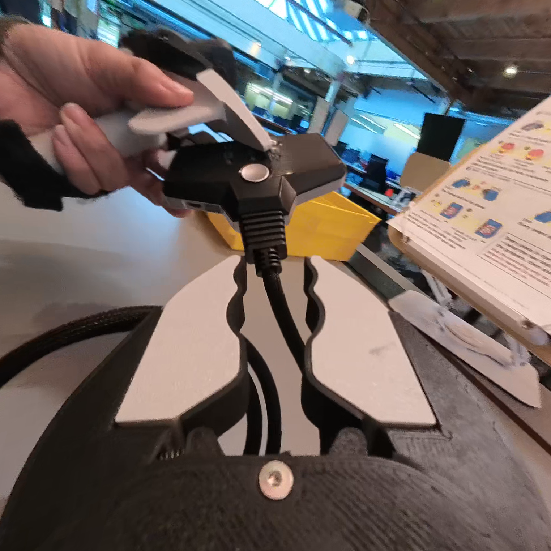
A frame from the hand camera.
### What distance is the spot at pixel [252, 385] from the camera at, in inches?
5.4

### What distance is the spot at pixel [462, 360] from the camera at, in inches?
16.2

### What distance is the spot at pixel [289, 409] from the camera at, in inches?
8.9

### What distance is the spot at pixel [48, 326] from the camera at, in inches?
8.2

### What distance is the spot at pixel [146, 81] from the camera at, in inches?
6.0

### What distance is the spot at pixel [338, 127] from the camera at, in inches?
120.5

